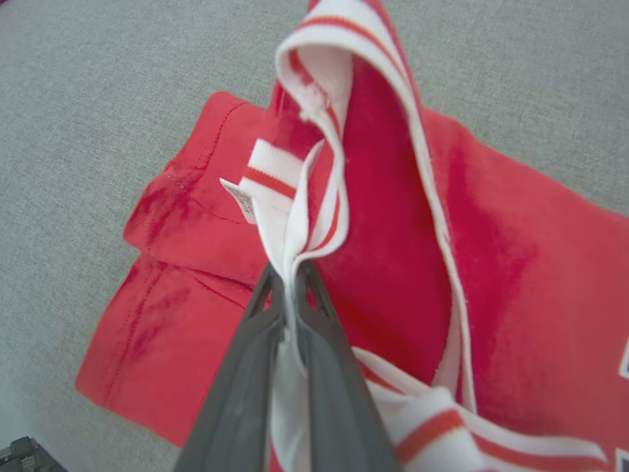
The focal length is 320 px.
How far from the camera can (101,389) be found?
150 millimetres

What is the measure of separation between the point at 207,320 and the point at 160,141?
0.390ft

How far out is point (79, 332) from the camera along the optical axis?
0.566ft

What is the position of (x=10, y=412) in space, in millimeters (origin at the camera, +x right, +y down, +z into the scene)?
(-187, 107, 172)

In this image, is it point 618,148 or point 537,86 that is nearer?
point 618,148

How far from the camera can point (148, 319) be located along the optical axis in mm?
158

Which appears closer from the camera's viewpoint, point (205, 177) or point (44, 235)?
point (205, 177)

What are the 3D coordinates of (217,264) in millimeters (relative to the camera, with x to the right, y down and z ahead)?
(-48, 14, 155)

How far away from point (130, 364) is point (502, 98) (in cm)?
23.9

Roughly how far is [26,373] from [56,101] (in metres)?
0.195

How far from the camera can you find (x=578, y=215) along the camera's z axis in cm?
14.6

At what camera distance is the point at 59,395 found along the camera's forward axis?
165 millimetres

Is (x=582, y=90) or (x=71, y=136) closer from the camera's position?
(x=582, y=90)

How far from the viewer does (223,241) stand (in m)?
0.159

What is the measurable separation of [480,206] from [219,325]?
0.451 ft

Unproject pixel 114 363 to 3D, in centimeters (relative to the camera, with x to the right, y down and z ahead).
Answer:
(-10.3, 6.5, 15.3)

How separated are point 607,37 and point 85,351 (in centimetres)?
34.9

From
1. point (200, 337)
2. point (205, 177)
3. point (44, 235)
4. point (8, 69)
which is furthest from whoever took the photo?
point (8, 69)

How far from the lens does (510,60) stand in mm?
185

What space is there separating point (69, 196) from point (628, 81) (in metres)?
0.332

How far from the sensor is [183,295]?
0.158 m

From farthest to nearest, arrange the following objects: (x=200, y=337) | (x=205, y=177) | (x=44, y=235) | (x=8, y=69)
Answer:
1. (x=8, y=69)
2. (x=44, y=235)
3. (x=205, y=177)
4. (x=200, y=337)

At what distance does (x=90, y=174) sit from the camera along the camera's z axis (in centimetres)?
20.1
